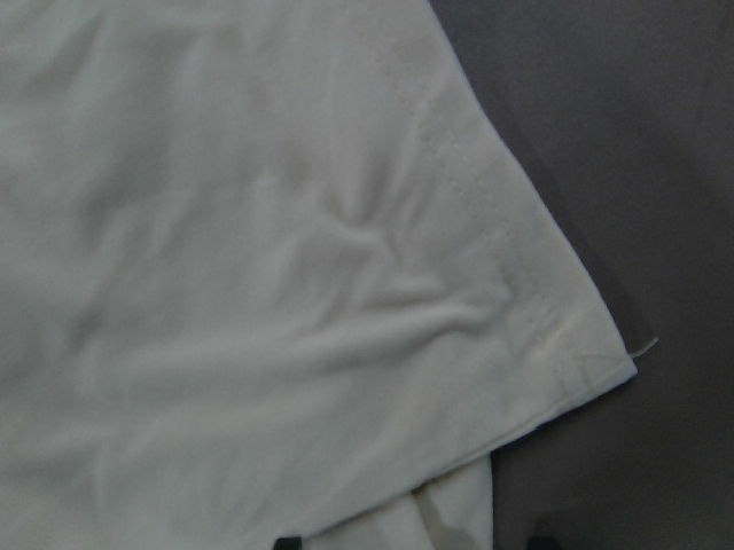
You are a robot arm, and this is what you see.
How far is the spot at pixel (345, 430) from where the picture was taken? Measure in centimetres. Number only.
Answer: 14.2
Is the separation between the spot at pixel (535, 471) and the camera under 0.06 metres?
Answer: Nope.
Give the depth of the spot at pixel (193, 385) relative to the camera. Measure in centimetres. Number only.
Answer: 15.0
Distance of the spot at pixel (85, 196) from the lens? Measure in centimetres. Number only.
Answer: 15.7
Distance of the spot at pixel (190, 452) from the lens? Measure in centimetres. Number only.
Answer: 15.0
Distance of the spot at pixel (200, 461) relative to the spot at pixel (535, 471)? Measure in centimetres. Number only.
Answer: 9.1
